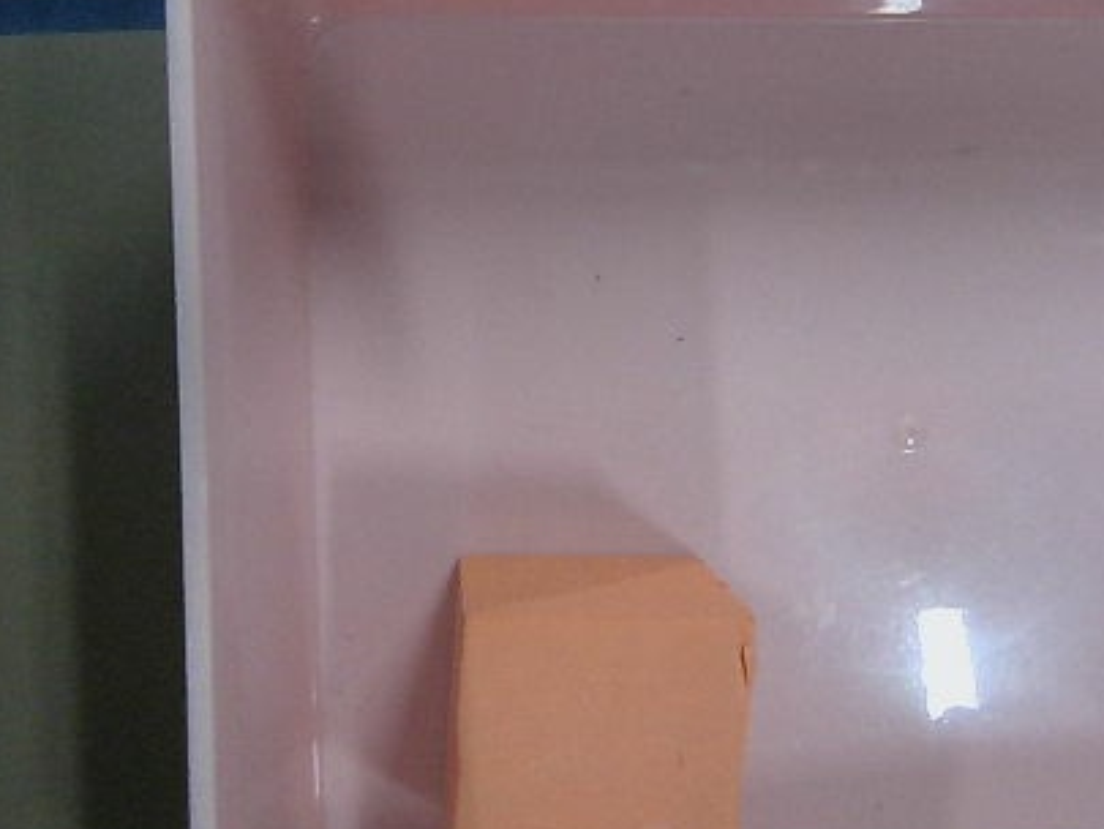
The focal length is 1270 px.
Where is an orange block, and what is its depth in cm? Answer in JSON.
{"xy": [606, 669], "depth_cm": 25.8}
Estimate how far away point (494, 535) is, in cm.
31.3
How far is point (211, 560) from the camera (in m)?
0.211
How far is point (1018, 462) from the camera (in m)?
0.340
